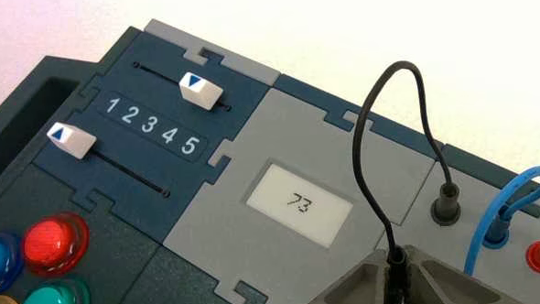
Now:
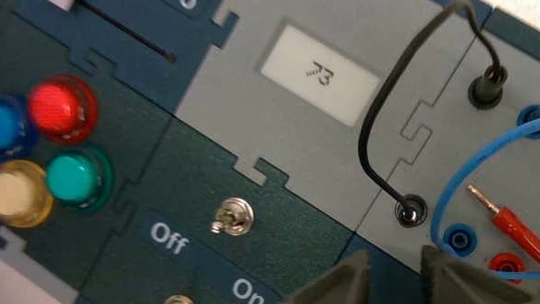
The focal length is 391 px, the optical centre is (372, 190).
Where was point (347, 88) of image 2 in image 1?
[323, 213]
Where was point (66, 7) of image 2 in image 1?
[80, 156]
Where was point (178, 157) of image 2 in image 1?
[159, 283]
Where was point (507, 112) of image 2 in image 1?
[467, 226]
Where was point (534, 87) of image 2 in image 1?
[486, 204]
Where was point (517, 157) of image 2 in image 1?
[481, 266]
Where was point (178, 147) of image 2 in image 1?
[162, 274]
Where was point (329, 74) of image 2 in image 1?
[308, 202]
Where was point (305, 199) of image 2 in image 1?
out of view
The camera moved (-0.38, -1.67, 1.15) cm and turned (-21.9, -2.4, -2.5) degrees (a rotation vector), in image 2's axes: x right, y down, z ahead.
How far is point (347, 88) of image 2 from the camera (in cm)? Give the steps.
Same point in image 1: (323, 213)
Lens distortion: small
Corrected for the turn = (323, 213) rotated by (21.9, 2.4, 2.5) degrees = (340, 57)
Parallax in y = 57 - 88 = -31 px
Pixels from centre = 57 - 190 = -133 px
Depth = (focal length · move down - pixels from centre · move ahead) / parallax = (391 · (-1.67) - (-133) · 1.15) / (-31) = (-652.97 - (-152.95)) / (-31) = -500.02 / (-31) = 16.1 cm
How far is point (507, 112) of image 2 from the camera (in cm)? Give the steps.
Same point in image 1: (467, 226)
Lens distortion: small
Corrected for the turn = (467, 226) rotated by (21.9, 2.4, 2.5) degrees = (490, 78)
Parallax in y = 78 - 112 = -34 px
Pixels from centre = 78 - 190 = -112 px
Depth = (focal length · move down - pixels from centre · move ahead) / parallax = (391 · (-1.67) - (-112) · 1.15) / (-34) = (-652.97 - (-128.8)) / (-34) = -524.17 / (-34) = 15.4 cm
